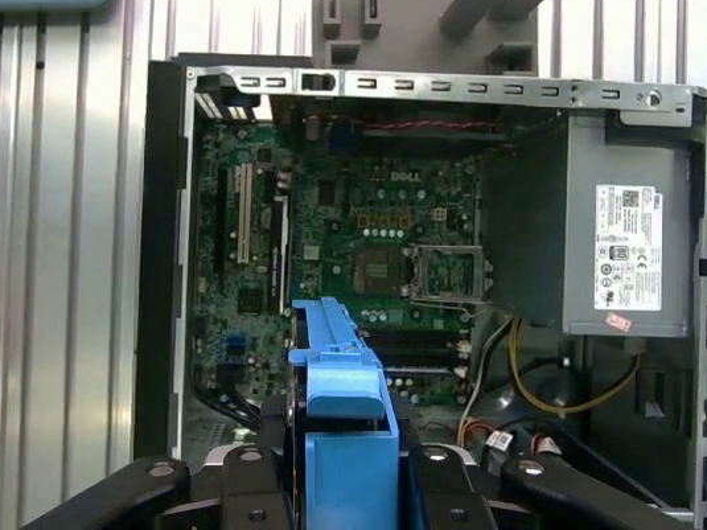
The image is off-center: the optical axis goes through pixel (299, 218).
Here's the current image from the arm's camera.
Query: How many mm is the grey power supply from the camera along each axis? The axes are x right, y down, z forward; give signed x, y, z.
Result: (165, 7, 365)
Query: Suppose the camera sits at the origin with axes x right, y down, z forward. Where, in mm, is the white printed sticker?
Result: (205, 23, 324)
